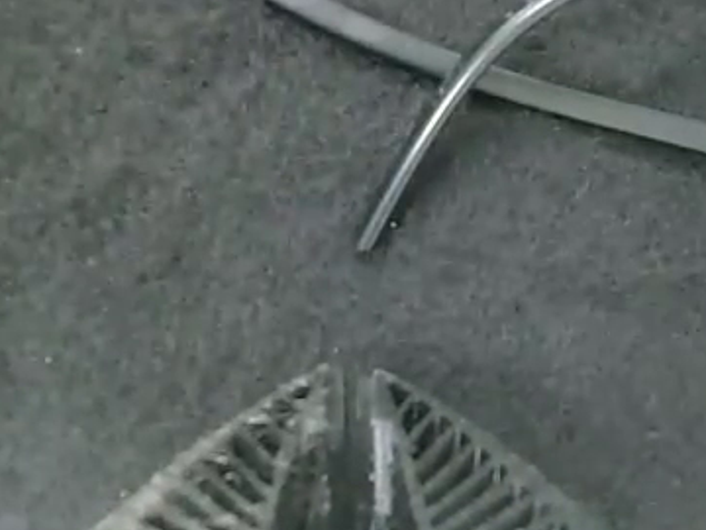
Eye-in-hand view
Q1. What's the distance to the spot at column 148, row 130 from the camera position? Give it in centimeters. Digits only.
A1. 14.6

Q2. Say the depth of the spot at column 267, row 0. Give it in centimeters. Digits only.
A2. 15.0

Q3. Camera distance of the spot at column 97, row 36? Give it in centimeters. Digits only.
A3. 14.7

